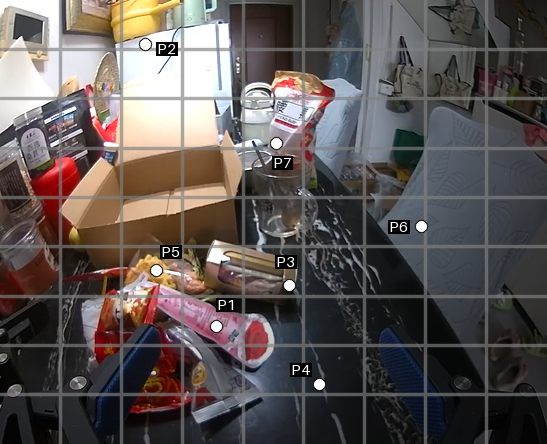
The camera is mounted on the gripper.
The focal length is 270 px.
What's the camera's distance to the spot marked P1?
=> 25.0 cm
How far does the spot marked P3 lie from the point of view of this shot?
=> 28.5 cm
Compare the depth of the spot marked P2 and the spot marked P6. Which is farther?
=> The spot marked P2
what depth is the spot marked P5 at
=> 28.1 cm
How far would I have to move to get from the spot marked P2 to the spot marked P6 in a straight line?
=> 125.2 cm
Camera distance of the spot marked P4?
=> 22.3 cm
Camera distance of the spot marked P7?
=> 52.3 cm
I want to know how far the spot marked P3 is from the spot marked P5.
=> 15.4 cm
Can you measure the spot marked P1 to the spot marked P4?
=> 12.1 cm
